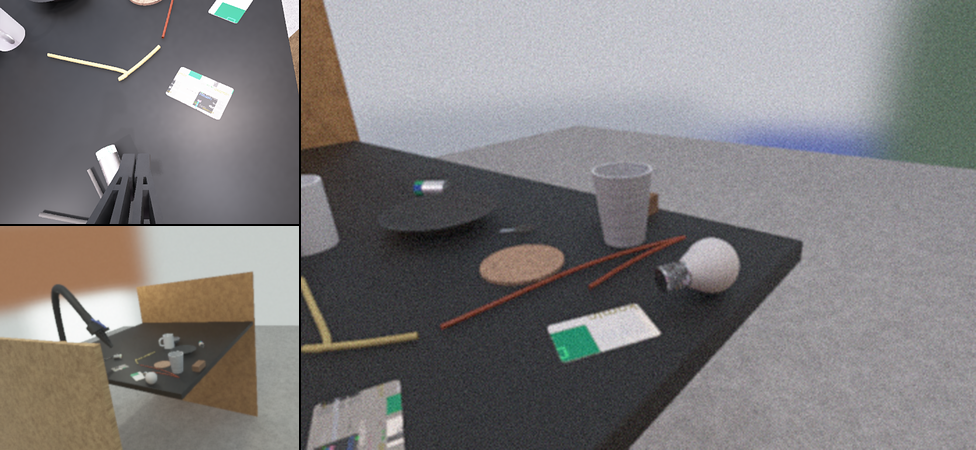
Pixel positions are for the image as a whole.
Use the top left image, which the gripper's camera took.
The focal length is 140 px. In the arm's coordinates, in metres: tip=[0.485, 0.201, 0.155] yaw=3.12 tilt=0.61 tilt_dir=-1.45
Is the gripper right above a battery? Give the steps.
Battery: pixel (108, 161)
Spot straight below the gripper: (150, 156)
Gap right in the image: about -0.050 m
Gap up in the image: about -0.004 m
Image right, in the arm's axes = (cos(yaw), sin(yaw)) = (cos(3.12), sin(3.12)) = (-1.000, 0.022)
Image up, in the arm's axes = (-sin(yaw), cos(yaw)) = (-0.022, -1.000)
Move = gap right * image right + gap up * image up = -0.050 * (-1.000, 0.022) + (-0.004) * (-0.022, -1.000) = (0.050, 0.003) m
Goal = tip + move = (0.485, 0.201) + (0.050, 0.003) = (0.535, 0.204) m
Distance to move = sqrt(0.050^2 + 0.003^2) = 0.050 m
Lined up (within 0.02 m)? 0.050 >= 0.02, so no
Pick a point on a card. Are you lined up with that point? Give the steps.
Card: pixel (200, 93)
Spot straight below the gripper: (150, 156)
Gap right in the image: about 0.077 m
Gap up in the image: about 0.091 m
Image right, in the arm's axes = (cos(yaw), sin(yaw)) = (cos(3.12), sin(3.12)) = (-1.000, 0.022)
Image up, in the arm's axes = (-sin(yaw), cos(yaw)) = (-0.022, -1.000)
Move = gap right * image right + gap up * image up = 0.077 * (-1.000, 0.022) + 0.091 * (-0.022, -1.000) = (-0.079, -0.089) m
Goal = tip + move = (0.485, 0.201) + (-0.079, -0.089) = (0.406, 0.112) m
Distance to move = sqrt((-0.079)^2 + (-0.089)^2) = 0.119 m
Lined up (within 0.02 m)? 0.119 >= 0.02, so no
